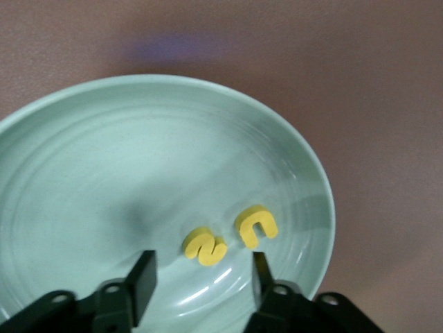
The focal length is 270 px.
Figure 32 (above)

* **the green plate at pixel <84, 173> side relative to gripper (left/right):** left
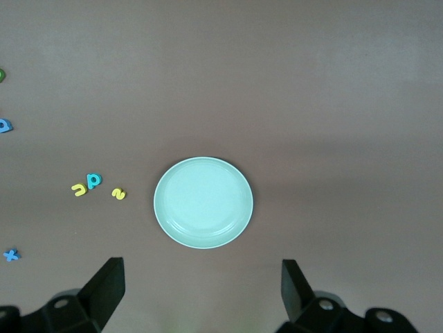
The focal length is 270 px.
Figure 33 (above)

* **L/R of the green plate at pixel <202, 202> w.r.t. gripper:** left
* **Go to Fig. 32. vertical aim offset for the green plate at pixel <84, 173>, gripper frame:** 6.0cm up
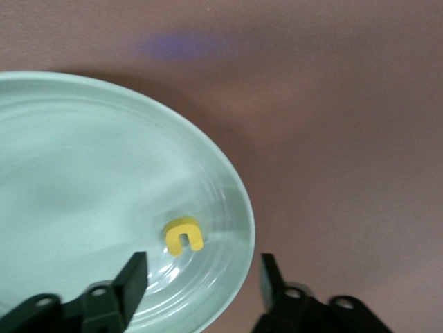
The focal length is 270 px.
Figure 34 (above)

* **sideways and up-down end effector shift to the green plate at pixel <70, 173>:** 7.4cm left / 5.8cm up
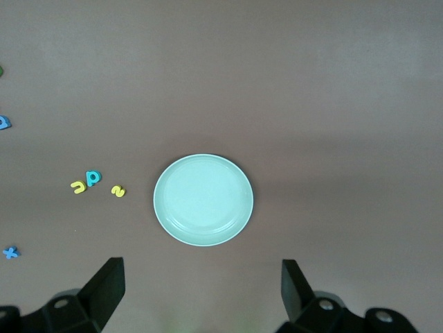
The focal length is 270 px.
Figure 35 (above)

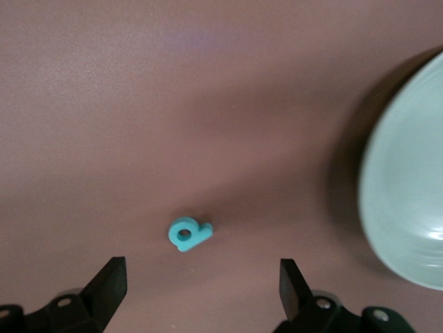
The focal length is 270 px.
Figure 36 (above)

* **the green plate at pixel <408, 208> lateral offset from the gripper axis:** 15.8cm right
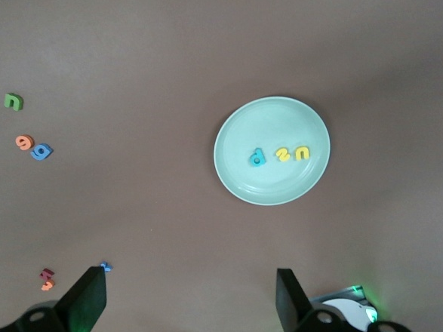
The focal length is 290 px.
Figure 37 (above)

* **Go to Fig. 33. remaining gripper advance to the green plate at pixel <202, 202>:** 38.9cm
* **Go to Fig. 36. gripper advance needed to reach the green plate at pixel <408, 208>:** 4.8cm
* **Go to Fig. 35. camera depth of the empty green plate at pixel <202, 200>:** 55.5cm
